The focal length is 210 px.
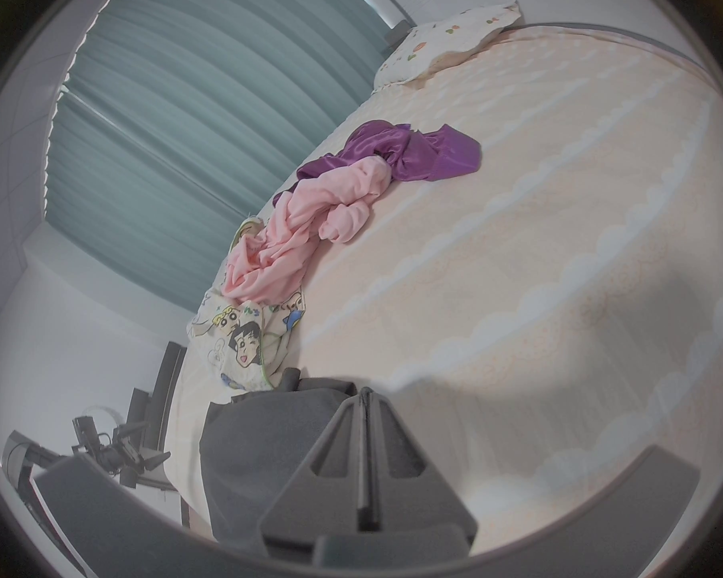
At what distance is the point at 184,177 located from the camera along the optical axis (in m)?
1.162

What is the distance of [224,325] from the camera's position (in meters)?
0.202

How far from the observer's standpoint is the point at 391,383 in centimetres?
12.5

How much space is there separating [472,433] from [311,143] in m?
1.617

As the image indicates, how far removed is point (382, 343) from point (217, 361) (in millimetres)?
187

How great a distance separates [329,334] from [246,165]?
5.303 feet

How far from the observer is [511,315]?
3.76 inches

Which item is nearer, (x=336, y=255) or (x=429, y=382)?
(x=429, y=382)

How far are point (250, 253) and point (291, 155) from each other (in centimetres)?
140.5

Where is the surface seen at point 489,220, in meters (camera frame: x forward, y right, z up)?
(0.129, 0.091, 0.049)

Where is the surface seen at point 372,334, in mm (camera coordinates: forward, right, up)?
(155, 8, -35)

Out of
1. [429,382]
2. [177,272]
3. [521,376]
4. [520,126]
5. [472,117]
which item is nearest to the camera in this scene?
[521,376]

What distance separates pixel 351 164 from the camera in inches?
9.39

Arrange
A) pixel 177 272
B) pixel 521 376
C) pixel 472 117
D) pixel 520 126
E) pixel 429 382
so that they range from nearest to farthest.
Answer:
pixel 521 376 < pixel 429 382 < pixel 520 126 < pixel 472 117 < pixel 177 272

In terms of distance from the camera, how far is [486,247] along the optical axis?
0.403ft

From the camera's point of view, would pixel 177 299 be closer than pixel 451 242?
No

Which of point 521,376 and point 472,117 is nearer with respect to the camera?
point 521,376

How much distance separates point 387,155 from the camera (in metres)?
0.223

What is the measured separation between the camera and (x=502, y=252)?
11.3 cm

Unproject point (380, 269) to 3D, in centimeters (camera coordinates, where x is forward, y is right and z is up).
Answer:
(18.3, 1.7, 1.8)

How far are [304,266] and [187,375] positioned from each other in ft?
2.737

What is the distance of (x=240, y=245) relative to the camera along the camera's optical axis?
234 mm

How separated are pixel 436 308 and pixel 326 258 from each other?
6.72 inches
